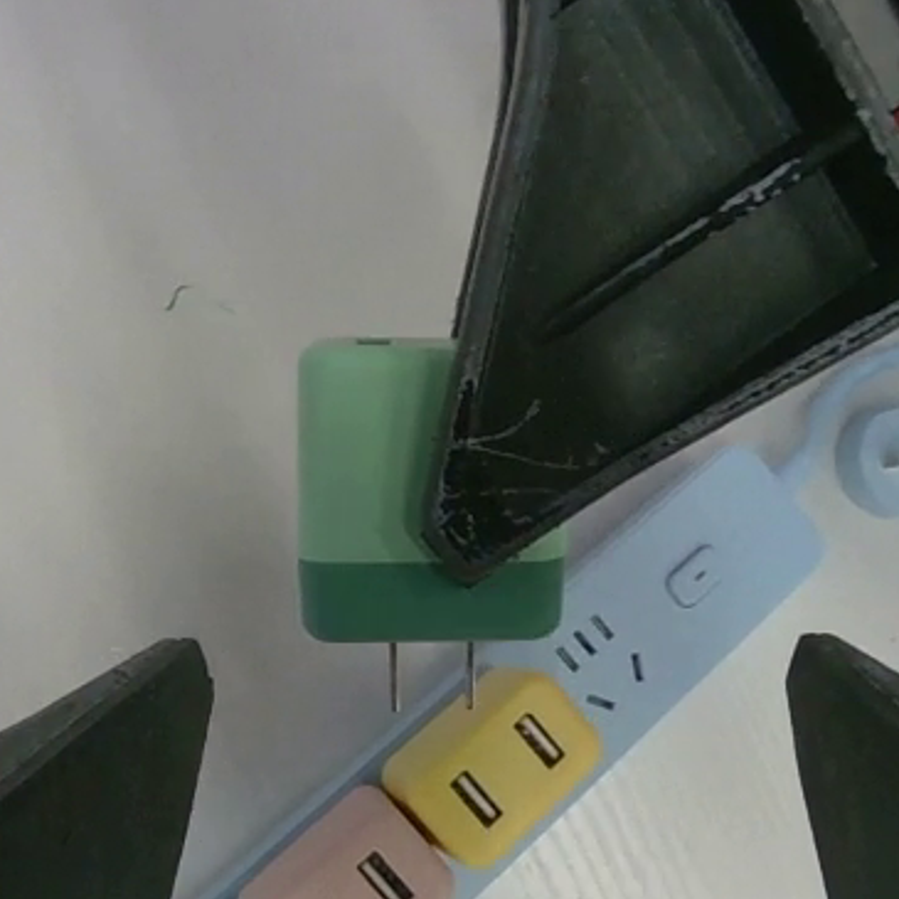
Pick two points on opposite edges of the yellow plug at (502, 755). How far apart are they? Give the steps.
Real span ≈ 4.0 cm
Edge pixels: (425, 825), (567, 697)
Apparent span = √((567 - 425)² + (825 - 697)²) = 191 px
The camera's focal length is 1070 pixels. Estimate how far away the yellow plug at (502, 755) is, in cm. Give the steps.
Depth = focal length · real span / apparent span = 1070 · 4.0 / 191 = 22.4 cm
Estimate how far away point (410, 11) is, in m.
0.322
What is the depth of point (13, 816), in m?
0.090
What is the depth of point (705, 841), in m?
0.308
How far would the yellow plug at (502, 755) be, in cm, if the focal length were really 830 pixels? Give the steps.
Depth = focal length · real span / apparent span = 830 · 4.0 / 191 = 17.4 cm
